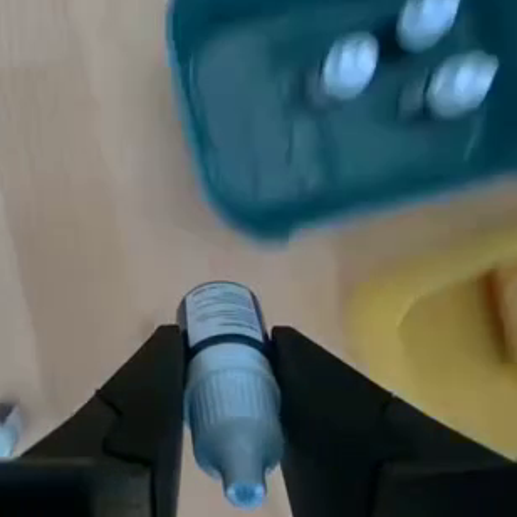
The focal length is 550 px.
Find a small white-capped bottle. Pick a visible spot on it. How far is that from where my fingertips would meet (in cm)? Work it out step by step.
Where the fingertips would meet: at (232, 353), depth ~ 10.9 cm
Small white-capped bottle: at (447, 94), depth ~ 21.2 cm
Ahead = object depth - fingertip depth = 21.2 - 10.9 = 10.3 cm
Right of the fingertips ~ 9.4 cm
Down from the fingertips ~ -8.3 cm
Straight-line distance = sqrt(ahead**2 + right**2 + down**2) = sqrt(10.3**2 + 9.4**2 + (-8.3)**2) = 16.2 cm
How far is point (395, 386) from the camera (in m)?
0.26
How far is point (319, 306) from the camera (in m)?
0.25
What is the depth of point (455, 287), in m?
0.26
